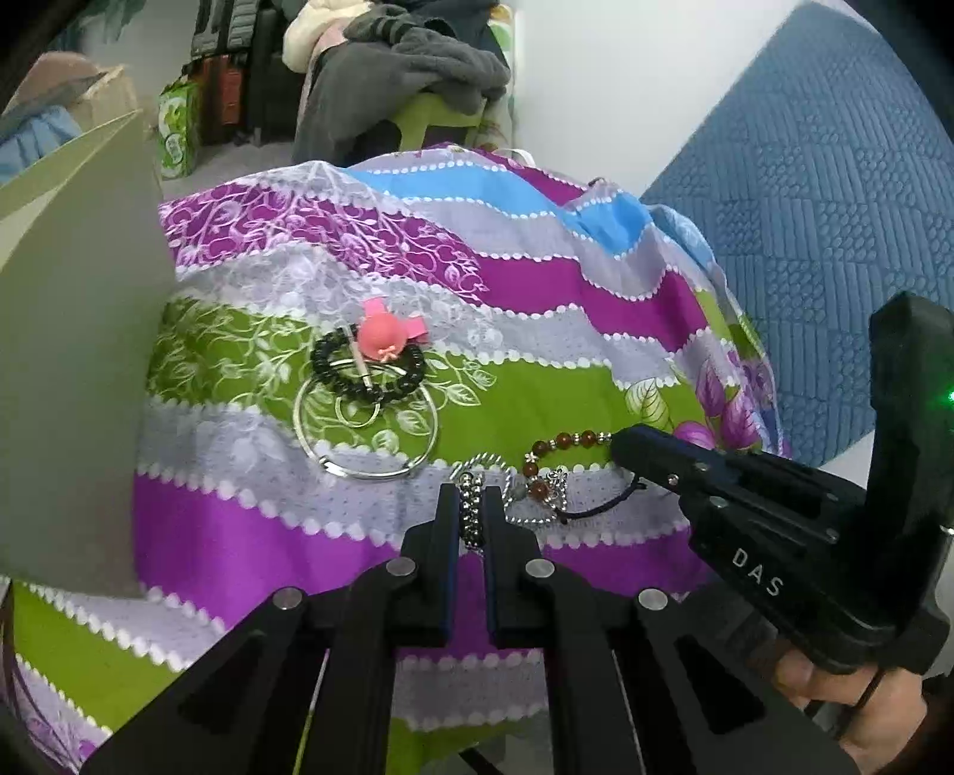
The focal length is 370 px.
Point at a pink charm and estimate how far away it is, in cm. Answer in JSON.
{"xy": [382, 332], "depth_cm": 17.2}
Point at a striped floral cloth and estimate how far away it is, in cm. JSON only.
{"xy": [571, 313], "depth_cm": 23.4}
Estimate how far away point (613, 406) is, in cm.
21.8
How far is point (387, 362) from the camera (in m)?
0.174
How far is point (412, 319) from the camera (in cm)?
18.1
